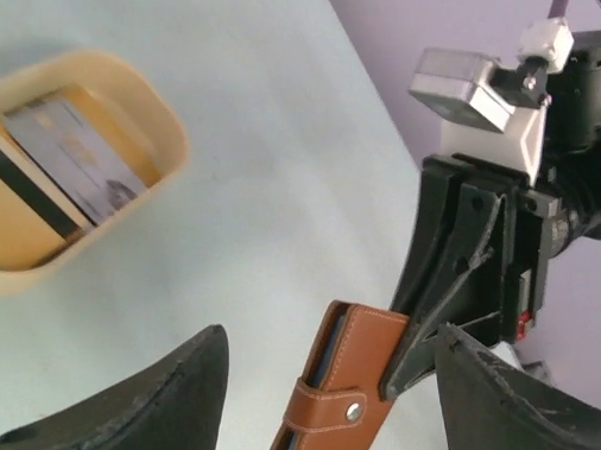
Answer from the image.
Query: distance from fingertips to the tan tray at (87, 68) (centimetres)? A rough figure will do. Tell me briefly.
Result: About 32 cm.
Query: distance from fingertips to the card holder at (335, 412) (centimetres)? A rough figure will do. Tell me briefly.
Result: About 11 cm.
